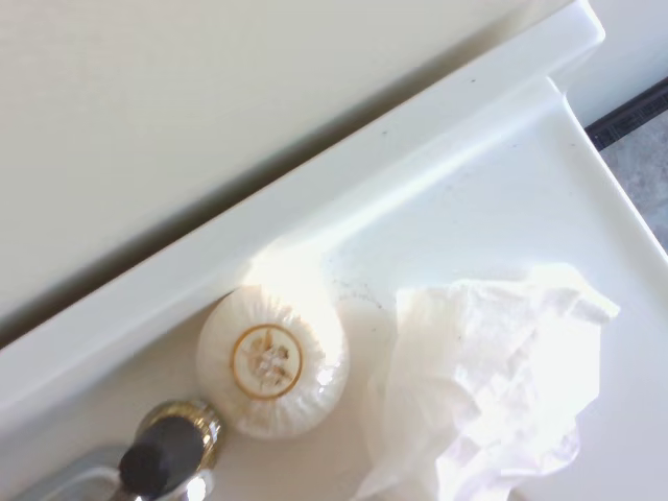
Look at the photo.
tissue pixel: 491,387
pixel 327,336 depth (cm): 25.4
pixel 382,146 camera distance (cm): 22.3
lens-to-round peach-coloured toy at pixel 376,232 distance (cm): Can't see any round peach-coloured toy.
